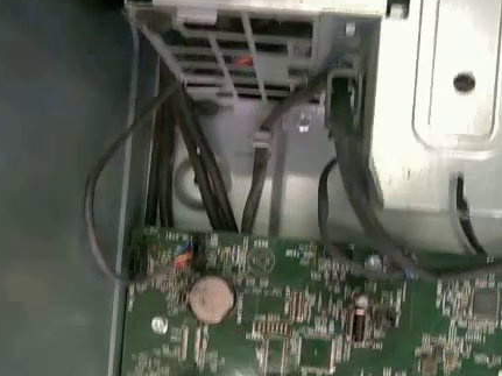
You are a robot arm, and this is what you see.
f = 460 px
Operator: I'd like to know the width of the round coin battery. Report lengths in centimeters. Format: JSON
Robot: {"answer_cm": 2.2}
Operator: What is the distance between the camera and the round coin battery, in centimeters? Format: JSON
Robot: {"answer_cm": 20.6}
